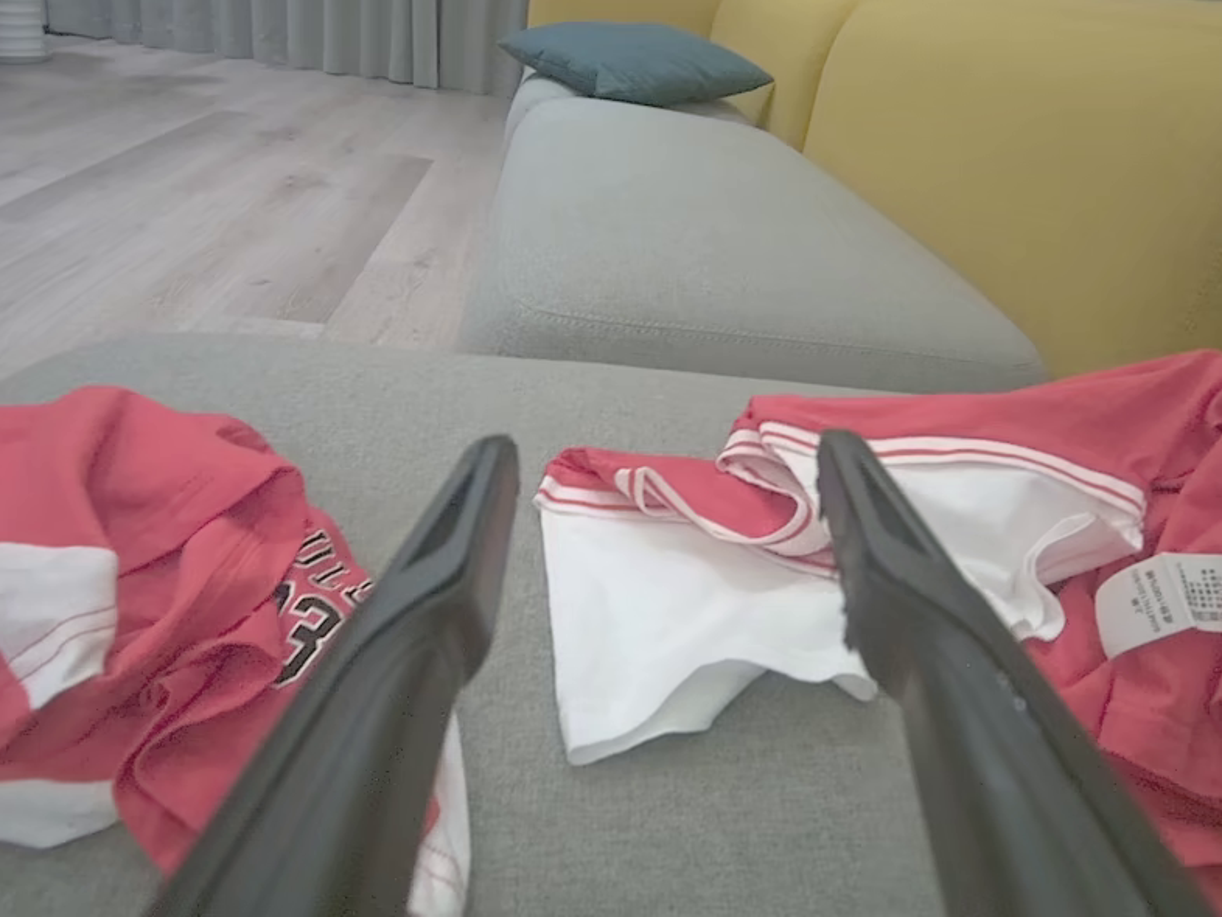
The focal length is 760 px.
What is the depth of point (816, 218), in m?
0.936
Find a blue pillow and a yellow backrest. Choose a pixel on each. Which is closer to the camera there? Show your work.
Blue pillow: at (633, 61), depth ≈ 162.5 cm
Yellow backrest: at (1145, 139), depth ≈ 70.6 cm
Depths: 70.6 < 162.5
Closer to the camera: yellow backrest
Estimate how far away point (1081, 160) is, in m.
0.783
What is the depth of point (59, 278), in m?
1.229
